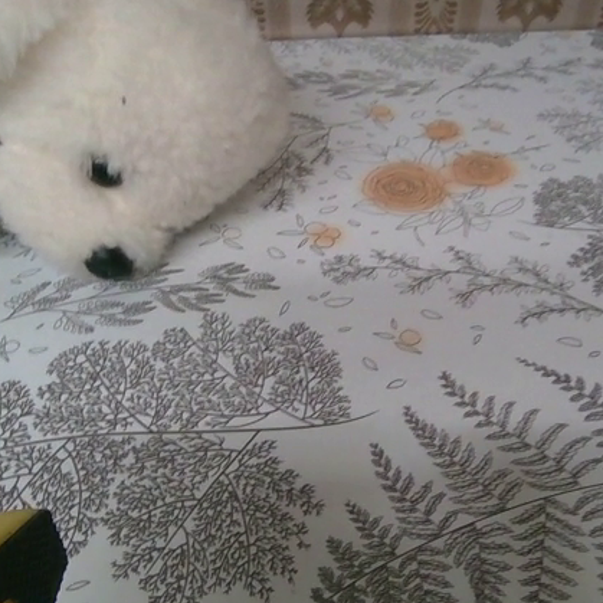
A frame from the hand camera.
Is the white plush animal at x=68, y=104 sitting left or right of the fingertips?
left
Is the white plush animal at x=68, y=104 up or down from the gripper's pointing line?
up
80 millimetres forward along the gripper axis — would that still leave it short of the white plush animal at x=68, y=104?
yes
